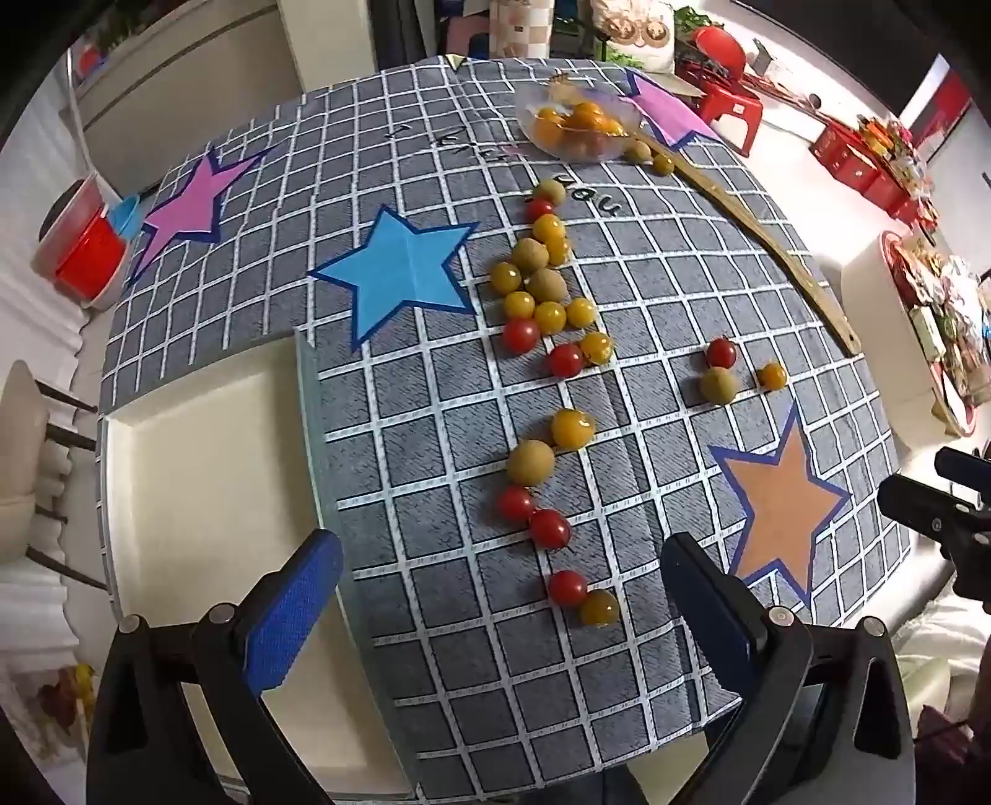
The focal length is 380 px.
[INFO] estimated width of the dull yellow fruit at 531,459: 2.6 cm
